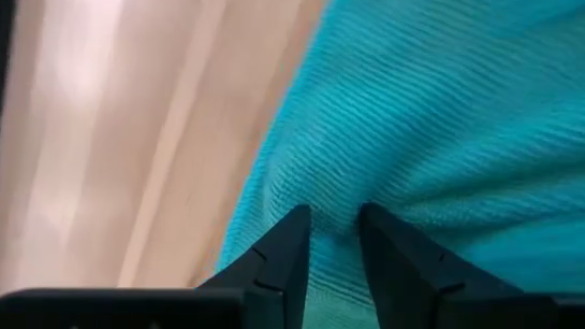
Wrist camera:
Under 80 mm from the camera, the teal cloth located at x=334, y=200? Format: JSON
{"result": false}

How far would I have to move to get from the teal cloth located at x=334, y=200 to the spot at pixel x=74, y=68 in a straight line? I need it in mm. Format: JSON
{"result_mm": 149}

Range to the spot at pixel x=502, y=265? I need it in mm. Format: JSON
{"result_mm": 86}

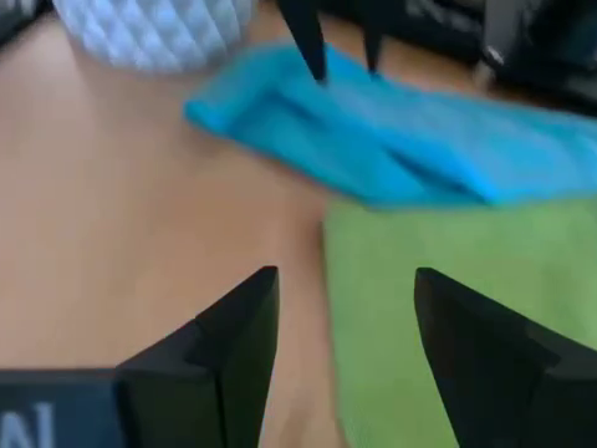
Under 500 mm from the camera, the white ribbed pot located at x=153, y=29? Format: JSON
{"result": true}

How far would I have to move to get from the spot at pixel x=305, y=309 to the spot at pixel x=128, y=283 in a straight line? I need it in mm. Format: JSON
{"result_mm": 80}

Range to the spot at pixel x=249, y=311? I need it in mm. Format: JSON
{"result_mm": 77}

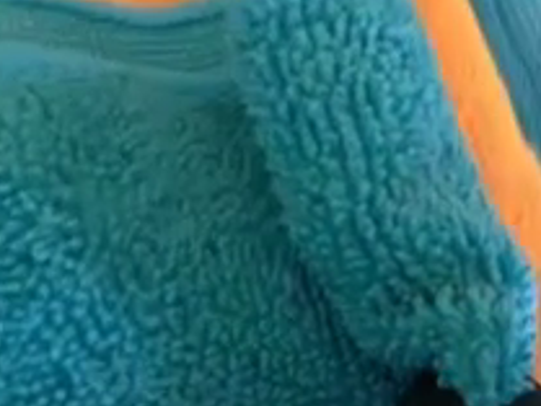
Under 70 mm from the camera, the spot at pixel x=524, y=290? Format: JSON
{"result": false}

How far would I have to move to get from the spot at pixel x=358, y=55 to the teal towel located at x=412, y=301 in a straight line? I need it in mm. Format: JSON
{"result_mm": 30}

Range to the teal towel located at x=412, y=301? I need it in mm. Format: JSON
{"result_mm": 96}

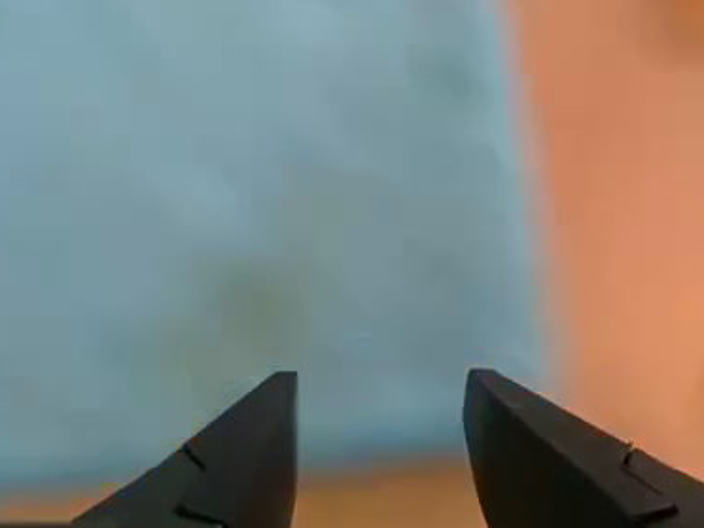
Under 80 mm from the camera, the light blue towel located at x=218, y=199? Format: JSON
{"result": false}

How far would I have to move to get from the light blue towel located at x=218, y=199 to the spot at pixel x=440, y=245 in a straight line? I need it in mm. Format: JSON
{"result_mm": 61}

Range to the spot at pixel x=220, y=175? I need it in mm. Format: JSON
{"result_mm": 169}

